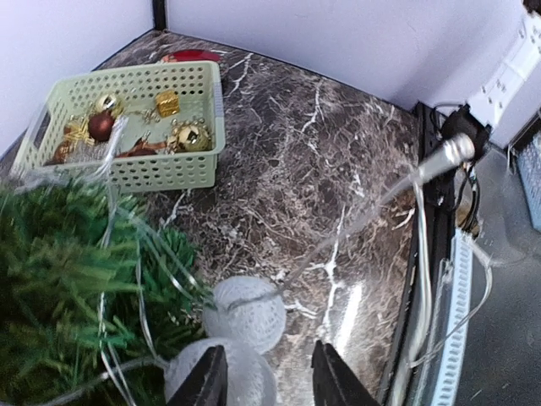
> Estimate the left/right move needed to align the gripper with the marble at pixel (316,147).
8.3 centimeters to the right.
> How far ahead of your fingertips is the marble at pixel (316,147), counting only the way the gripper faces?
40.6 centimeters.
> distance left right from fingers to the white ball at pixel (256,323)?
0.6 centimeters to the left.
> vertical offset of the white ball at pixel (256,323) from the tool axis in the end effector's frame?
3.1 centimeters down.
